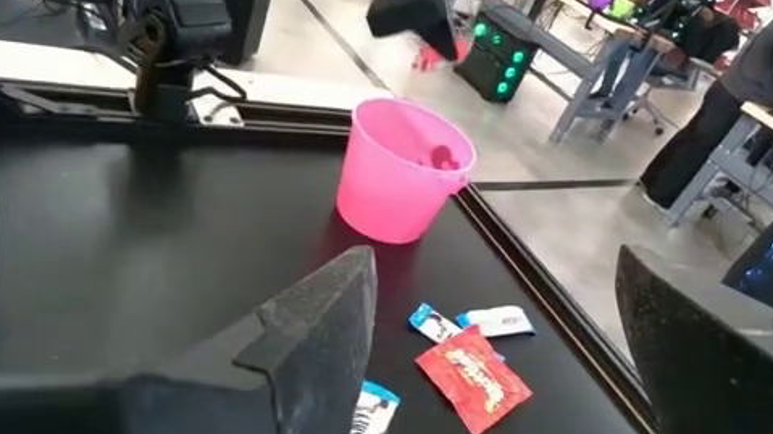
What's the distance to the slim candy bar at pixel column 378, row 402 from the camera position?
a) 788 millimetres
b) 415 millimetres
b) 415 millimetres
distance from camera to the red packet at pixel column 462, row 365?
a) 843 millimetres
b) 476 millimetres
b) 476 millimetres
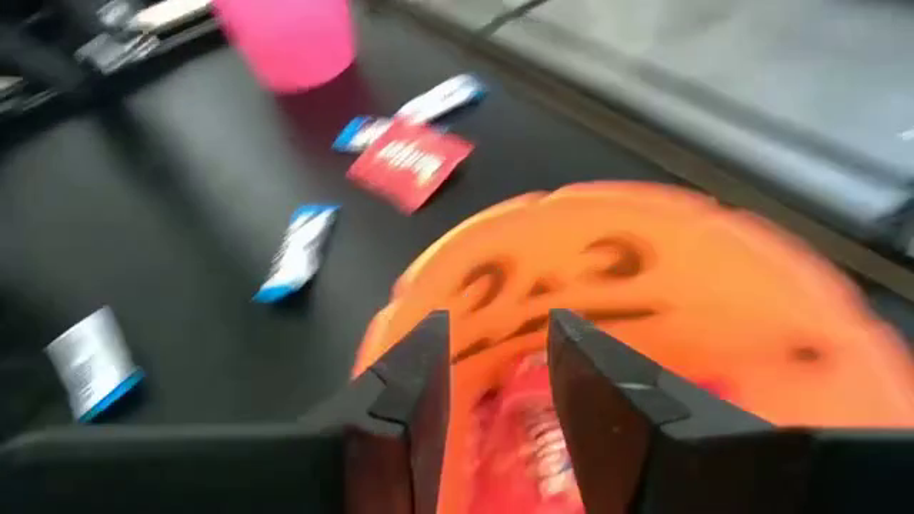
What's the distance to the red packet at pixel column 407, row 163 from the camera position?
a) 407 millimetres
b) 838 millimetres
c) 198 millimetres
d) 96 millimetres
a) 407 millimetres
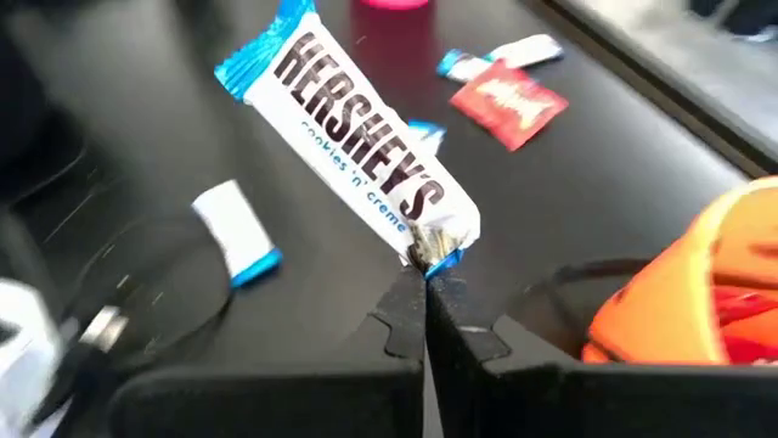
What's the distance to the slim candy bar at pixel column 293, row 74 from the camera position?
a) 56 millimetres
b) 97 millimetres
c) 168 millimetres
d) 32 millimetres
b) 97 millimetres
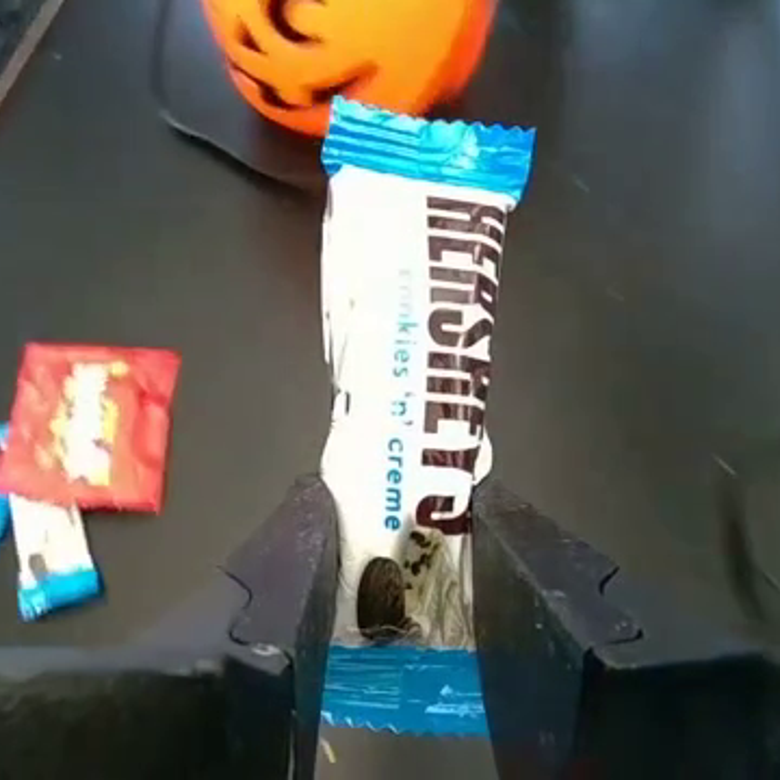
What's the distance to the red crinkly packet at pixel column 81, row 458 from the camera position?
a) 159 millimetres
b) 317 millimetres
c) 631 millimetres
b) 317 millimetres
